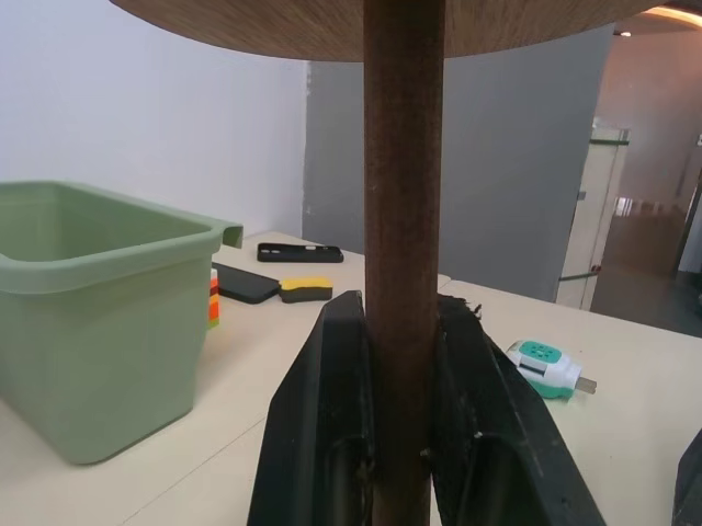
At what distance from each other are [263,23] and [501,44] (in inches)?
2.44

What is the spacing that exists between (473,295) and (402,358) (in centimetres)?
61.5

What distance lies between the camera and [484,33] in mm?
106

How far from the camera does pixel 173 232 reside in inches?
13.58

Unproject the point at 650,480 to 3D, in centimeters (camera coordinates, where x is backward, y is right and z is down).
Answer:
(-31.7, 22.1, 15.8)

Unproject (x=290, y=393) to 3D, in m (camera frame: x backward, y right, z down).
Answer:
(-0.063, -0.009, 0.018)

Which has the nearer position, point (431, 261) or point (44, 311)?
point (431, 261)

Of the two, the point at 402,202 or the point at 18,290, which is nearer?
the point at 402,202

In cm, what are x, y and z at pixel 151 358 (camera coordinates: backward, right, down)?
(-30.0, -13.7, 6.4)

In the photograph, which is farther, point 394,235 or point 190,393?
point 190,393

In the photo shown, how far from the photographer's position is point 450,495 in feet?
0.204

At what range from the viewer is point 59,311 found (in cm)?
23.3

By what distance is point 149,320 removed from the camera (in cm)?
28.5

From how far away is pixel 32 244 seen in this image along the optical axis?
1.489 feet

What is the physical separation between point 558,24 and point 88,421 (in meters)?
0.320

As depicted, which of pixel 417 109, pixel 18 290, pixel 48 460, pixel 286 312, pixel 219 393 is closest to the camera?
pixel 417 109

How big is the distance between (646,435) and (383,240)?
1.361ft

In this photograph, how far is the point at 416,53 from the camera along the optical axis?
2.63 inches

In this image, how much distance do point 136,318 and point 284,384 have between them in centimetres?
24.5

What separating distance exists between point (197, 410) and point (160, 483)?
0.078 meters

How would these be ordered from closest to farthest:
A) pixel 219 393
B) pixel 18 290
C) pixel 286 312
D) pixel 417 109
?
pixel 417 109 < pixel 18 290 < pixel 219 393 < pixel 286 312

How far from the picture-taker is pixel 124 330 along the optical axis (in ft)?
0.889

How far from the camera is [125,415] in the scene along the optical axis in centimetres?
29.7
